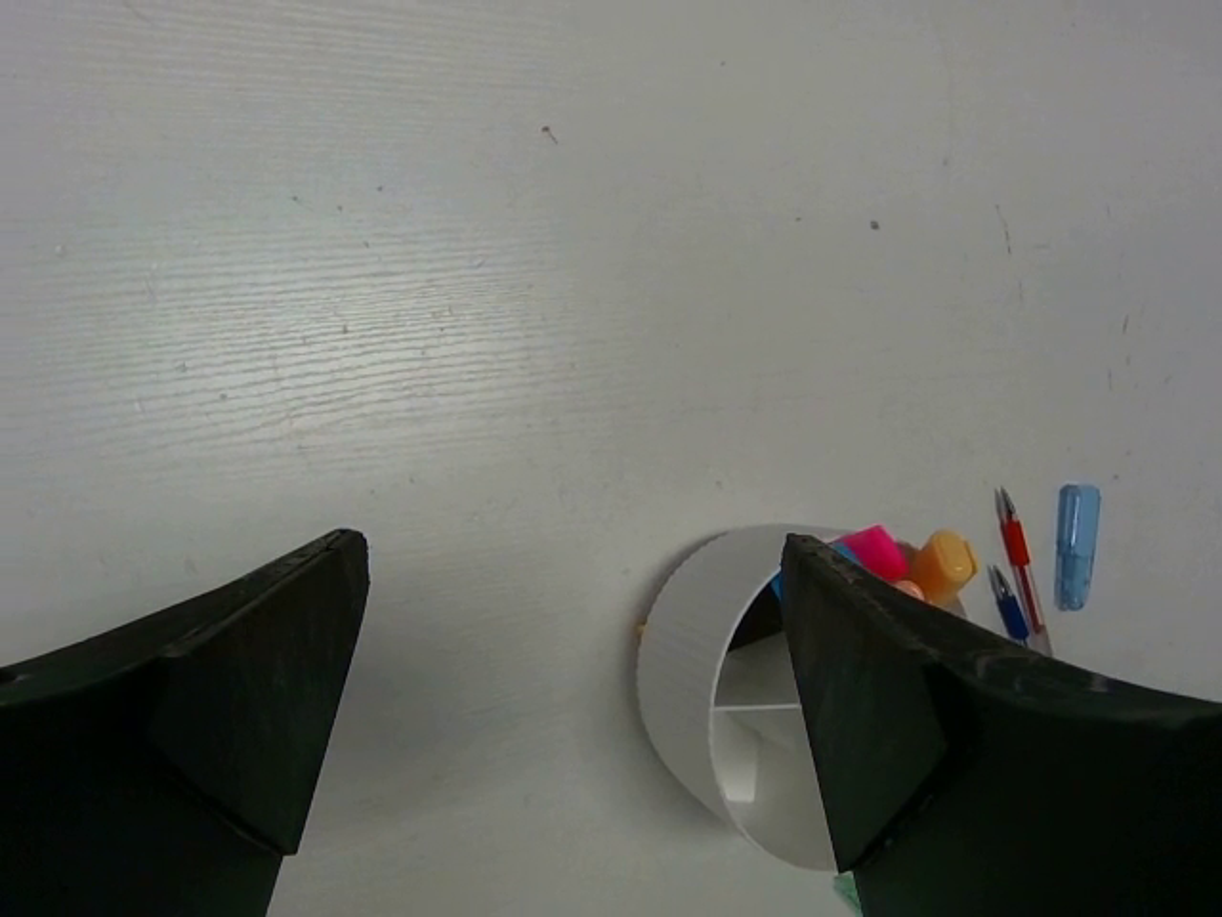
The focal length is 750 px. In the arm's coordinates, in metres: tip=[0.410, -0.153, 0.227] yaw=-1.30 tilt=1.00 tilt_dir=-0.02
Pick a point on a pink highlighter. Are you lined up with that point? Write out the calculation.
Pink highlighter: pixel (875, 549)
Spot straight below the gripper: (399, 521)
Offset right in the image ~ 0.174 m
Offset up in the image ~ -0.009 m
Image right, in the arm's axes = (cos(yaw), sin(yaw)) = (cos(-1.30), sin(-1.30)) = (0.267, -0.964)
Image up, in the arm's axes = (-sin(yaw), cos(yaw)) = (0.964, 0.267)
Move = offset right * image right + offset up * image up = 0.174 * (0.267, -0.964) + (-0.009) * (0.964, 0.267) = (0.038, -0.170) m
Goal = tip + move = (0.410, -0.153) + (0.038, -0.170) = (0.448, -0.323) m
Distance to move = sqrt(0.038**2 + (-0.170)**2) = 0.174 m
Lined up (within 0.02 m)? 0.174 >= 0.02, so no
